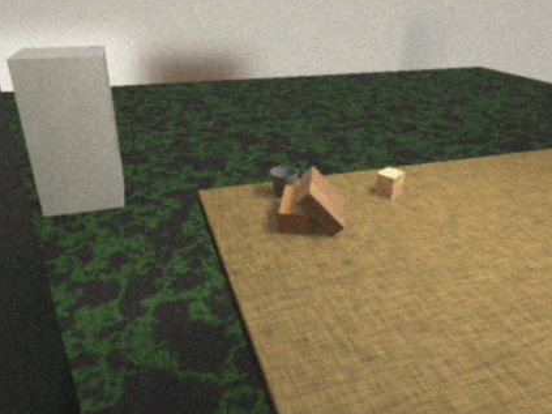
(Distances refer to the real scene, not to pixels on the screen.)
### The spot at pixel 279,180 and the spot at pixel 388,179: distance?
Approximately 21.8 cm.

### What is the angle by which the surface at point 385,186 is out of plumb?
Approximately 1°.

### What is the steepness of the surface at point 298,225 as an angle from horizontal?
Approximately 90°.

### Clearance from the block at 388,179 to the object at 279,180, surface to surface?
Approximately 16.3 cm.

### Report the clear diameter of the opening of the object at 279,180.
Approximately 5.3 cm.

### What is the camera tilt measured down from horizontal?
Approximately 28°.

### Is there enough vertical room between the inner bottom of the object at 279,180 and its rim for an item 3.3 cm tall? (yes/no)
Yes.

